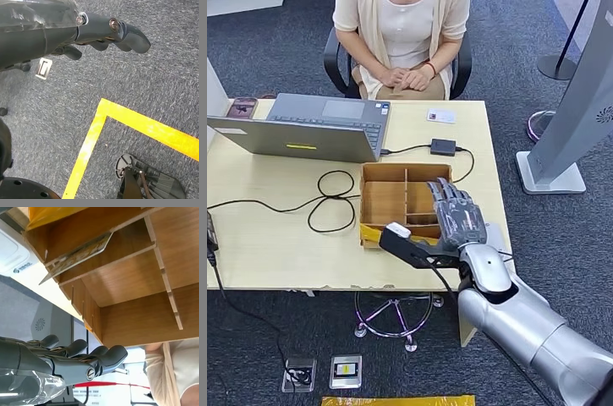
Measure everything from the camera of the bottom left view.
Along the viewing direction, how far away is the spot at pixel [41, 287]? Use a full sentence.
The distance between the camera and the spot at pixel [41, 287] comes out to 347mm.
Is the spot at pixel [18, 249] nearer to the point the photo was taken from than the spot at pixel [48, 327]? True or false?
true
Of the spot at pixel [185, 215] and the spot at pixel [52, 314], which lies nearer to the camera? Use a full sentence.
Between the spot at pixel [185, 215] and the spot at pixel [52, 314], the one more in the foreground is the spot at pixel [185, 215].
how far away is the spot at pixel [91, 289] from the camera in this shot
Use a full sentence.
The depth at the spot at pixel [91, 289] is 246mm.
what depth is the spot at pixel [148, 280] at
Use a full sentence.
In this image, the depth of the spot at pixel [148, 280] is roughly 231mm.
